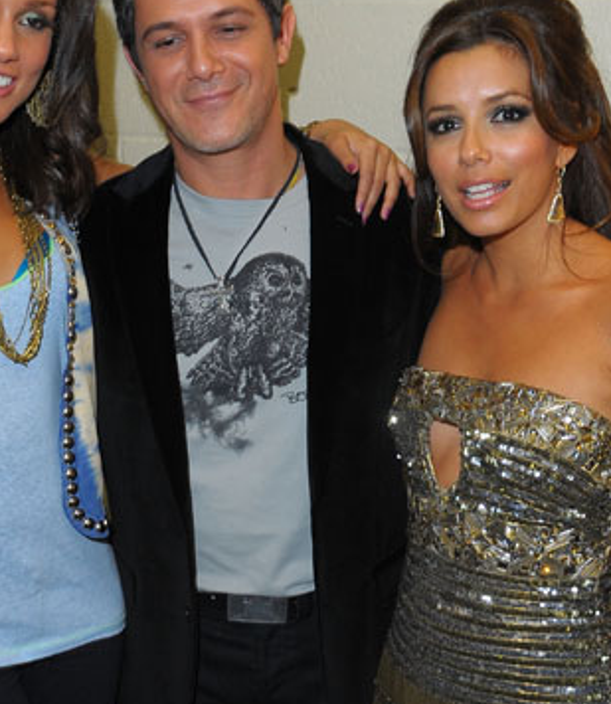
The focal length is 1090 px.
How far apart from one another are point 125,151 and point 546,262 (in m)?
1.07

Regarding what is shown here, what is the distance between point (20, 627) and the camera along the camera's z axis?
145 cm

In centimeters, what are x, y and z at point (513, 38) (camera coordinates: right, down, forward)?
(26, -39, 141)

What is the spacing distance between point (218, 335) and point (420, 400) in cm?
32

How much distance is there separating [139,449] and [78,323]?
205 millimetres

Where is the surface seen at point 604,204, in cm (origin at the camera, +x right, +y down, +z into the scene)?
(40, -19, 149)

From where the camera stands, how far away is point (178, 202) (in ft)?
5.53

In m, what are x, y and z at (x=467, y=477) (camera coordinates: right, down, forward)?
(0.21, 0.16, 1.42)

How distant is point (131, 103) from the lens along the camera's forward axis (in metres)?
2.21

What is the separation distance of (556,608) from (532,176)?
549mm

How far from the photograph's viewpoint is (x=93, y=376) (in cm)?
158

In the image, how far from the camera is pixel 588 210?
1.51 meters

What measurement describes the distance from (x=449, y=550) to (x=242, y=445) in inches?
13.7

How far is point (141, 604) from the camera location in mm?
1614

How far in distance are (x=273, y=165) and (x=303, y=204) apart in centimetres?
7

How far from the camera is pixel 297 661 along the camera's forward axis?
1.62m

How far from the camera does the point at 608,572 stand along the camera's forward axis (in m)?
1.43

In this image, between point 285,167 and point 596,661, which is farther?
point 285,167

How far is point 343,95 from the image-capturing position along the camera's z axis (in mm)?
1938
